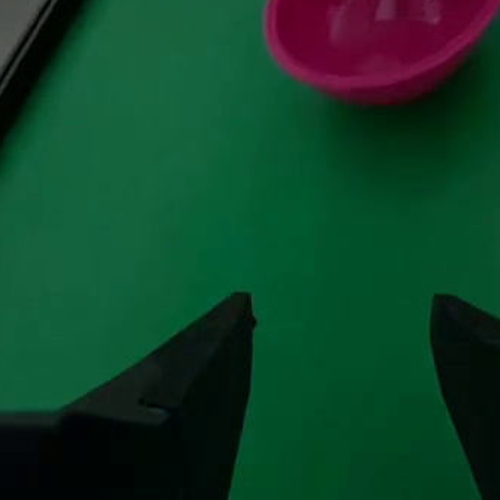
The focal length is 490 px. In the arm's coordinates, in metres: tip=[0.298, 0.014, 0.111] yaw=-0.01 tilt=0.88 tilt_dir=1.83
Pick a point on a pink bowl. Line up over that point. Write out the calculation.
Pink bowl: at (385, 23)
Where the gripper would land: (414, 400)
Offset right in the picture ≈ 0.008 m, after correcting for the viewing angle (in raw pixels, the point is left of the landing spot)
Offset up in the picture ≈ 0.204 m
Picture right, in the arm's axes = (cos(yaw), sin(yaw)) = (cos(-0.01), sin(-0.01)) = (1.000, -0.010)
Picture up, in the arm's axes = (-sin(yaw), cos(yaw)) = (0.010, 1.000)
Move = offset right · picture right + offset up · picture up = 0.008 · (1.000, -0.010) + 0.204 · (0.010, 1.000) = (0.010, 0.204) m
New position = tip + move = (0.298, 0.014) + (0.010, 0.204) = (0.308, 0.218) m
Distance to move = √(0.010² + 0.204²) = 0.204 m
Lined up before the move (within 0.02 m)? 0.204 ≥ 0.02, so no
